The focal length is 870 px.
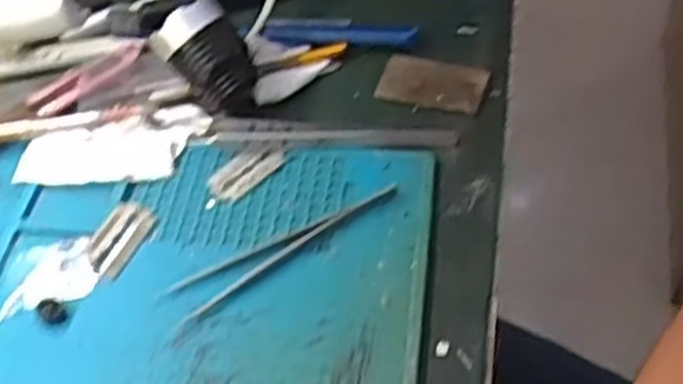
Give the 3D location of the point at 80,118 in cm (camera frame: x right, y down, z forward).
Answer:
(-14.4, -4.1, 48.6)

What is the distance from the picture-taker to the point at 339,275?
1.384 ft

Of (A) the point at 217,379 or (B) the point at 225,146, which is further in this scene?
(B) the point at 225,146

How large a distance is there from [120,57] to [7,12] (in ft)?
0.231

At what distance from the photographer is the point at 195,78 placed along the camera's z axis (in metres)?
0.474

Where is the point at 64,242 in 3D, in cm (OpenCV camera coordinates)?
(-13.9, 2.5, 44.3)

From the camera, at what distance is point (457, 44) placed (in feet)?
1.717

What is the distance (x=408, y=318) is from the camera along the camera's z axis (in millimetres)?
406

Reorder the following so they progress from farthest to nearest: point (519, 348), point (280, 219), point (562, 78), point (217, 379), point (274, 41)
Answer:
point (562, 78)
point (519, 348)
point (274, 41)
point (280, 219)
point (217, 379)

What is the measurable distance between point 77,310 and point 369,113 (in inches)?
7.29

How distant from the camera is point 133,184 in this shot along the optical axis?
46.2 cm

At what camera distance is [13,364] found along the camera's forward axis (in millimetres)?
400

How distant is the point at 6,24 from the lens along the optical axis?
47.8 centimetres

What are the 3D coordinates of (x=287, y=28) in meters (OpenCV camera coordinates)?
(-0.033, -0.099, 0.528)

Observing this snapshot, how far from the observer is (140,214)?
17.67 inches

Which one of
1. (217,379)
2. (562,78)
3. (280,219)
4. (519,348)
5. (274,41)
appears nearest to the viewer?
(217,379)

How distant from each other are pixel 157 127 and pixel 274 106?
6.5 cm

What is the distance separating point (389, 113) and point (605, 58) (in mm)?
1472

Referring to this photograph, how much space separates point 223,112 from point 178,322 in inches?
5.18

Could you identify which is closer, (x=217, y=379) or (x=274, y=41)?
(x=217, y=379)

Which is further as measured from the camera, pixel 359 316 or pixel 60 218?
pixel 60 218

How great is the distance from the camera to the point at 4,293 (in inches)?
16.69
